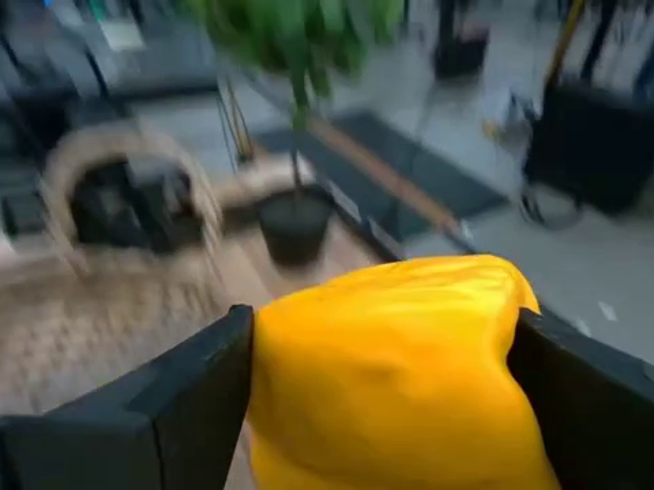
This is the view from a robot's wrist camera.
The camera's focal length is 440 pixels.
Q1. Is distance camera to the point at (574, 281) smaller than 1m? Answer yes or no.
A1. no

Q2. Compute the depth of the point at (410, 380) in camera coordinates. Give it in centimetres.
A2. 8.0cm, roughly.

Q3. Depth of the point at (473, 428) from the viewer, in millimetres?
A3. The depth is 77mm.

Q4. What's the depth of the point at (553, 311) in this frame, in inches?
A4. 71.3in, roughly.

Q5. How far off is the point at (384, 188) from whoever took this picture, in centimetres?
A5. Roughly 249.2cm.

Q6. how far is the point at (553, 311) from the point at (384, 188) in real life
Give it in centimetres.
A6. ~110.0cm

